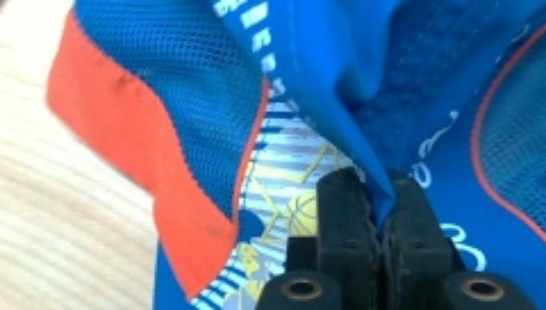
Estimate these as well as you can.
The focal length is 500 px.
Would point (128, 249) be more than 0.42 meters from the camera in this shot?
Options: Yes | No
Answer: No
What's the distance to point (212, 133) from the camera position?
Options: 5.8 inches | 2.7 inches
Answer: 5.8 inches
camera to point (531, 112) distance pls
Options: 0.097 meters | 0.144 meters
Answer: 0.144 meters
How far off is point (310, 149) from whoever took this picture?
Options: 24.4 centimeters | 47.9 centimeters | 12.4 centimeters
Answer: 12.4 centimeters
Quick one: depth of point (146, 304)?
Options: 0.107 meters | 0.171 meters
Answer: 0.171 meters
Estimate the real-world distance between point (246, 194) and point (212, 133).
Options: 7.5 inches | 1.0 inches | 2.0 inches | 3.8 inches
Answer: 1.0 inches
